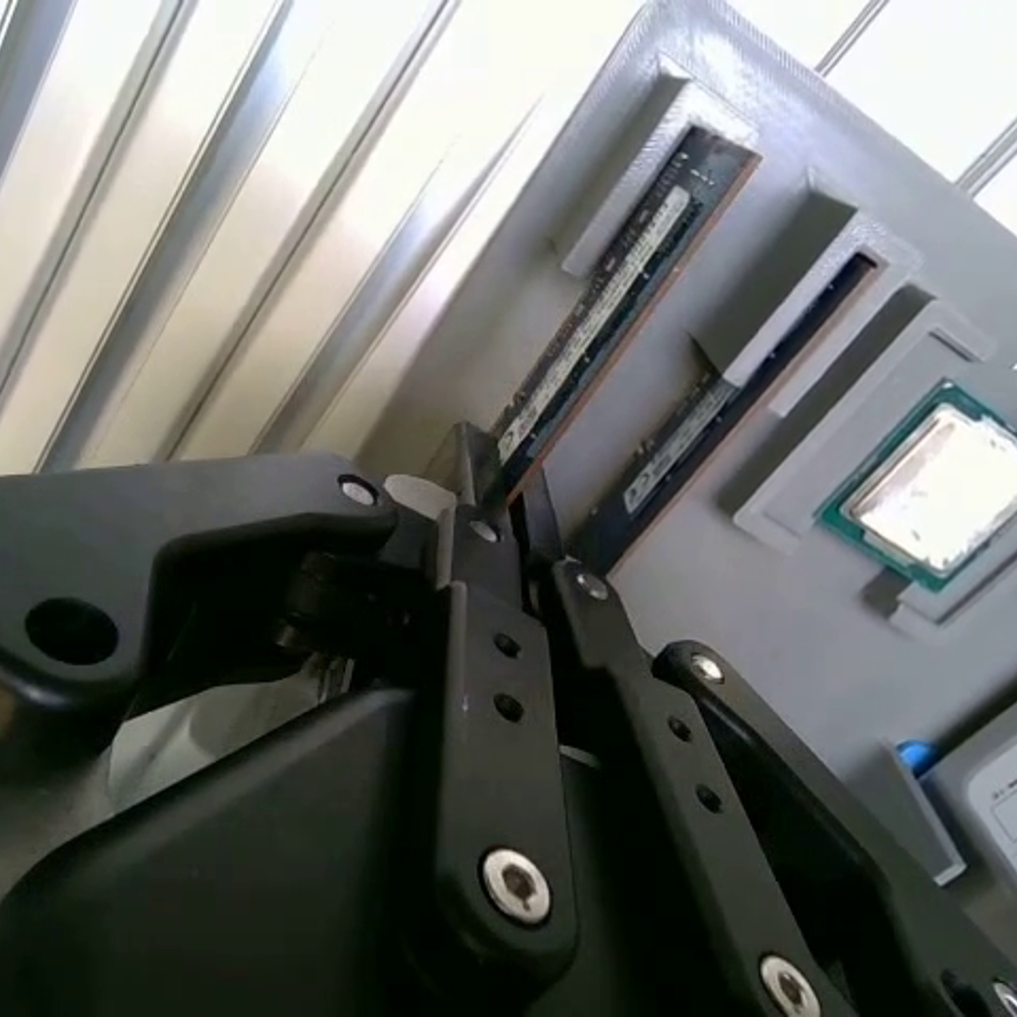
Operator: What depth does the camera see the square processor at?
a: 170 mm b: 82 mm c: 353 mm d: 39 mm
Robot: a
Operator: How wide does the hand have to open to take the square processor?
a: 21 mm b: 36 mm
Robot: b
